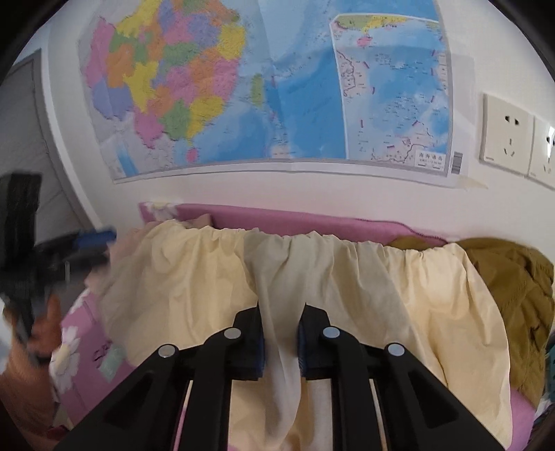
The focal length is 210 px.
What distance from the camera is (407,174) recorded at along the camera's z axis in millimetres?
222

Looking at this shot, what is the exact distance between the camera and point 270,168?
307mm

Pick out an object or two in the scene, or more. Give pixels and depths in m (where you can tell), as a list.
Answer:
- pink sheet [312, 222]: 0.325 m
- big map [278, 87]: 0.217 m
- cream garment [347, 278]
- olive garment [513, 295]

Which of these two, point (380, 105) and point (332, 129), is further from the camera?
point (332, 129)

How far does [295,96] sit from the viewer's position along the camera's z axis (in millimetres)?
219

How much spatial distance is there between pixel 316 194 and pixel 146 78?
393 mm

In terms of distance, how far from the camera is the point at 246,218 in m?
0.376

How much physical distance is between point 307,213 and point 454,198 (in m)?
0.224

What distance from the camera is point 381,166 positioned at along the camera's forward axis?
9.18 inches

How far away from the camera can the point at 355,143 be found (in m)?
0.230

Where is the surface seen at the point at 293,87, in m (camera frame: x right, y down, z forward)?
(0.018, -0.181, 0.211)

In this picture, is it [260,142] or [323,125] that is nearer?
[323,125]

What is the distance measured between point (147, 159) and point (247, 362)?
1.684 feet

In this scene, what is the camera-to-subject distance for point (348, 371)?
54 millimetres

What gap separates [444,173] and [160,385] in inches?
12.05

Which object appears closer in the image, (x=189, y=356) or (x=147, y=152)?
(x=189, y=356)

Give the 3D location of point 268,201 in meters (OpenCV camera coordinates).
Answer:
(-0.017, -0.061, 0.351)

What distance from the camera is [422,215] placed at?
24.4 centimetres
